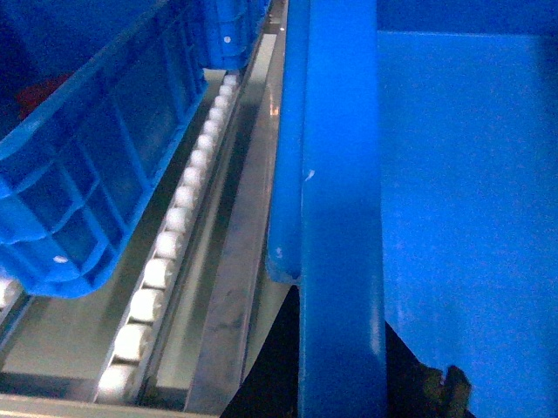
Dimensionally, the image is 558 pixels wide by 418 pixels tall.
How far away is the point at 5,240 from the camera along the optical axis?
25.7 cm

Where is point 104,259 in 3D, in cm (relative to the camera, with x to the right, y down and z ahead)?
(-17.4, 4.0, 33.5)

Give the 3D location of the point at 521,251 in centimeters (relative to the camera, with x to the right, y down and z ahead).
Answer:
(15.1, 2.2, 22.6)

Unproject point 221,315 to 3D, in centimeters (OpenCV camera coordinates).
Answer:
(-5.6, 8.4, 30.0)

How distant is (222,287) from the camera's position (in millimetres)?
316

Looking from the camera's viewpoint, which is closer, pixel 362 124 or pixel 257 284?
pixel 362 124

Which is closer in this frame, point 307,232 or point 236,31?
point 307,232

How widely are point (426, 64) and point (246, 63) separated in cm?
39.3

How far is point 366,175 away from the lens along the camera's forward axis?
2.69 inches

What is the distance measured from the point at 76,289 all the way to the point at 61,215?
7.7 centimetres

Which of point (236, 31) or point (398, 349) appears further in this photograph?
point (236, 31)

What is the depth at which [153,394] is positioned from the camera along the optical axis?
30.2cm

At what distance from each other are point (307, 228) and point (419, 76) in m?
0.244

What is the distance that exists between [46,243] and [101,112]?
12.0 cm

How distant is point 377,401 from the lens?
0.205 feet

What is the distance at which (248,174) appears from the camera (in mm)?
410

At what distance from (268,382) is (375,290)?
2.6cm

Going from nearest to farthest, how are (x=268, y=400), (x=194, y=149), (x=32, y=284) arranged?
(x=268, y=400) → (x=32, y=284) → (x=194, y=149)

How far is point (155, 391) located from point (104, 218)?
16.4 centimetres

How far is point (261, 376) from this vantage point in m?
0.066

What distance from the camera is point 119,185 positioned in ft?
1.161

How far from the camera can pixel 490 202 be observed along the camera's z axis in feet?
0.775

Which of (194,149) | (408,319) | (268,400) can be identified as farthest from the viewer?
(194,149)
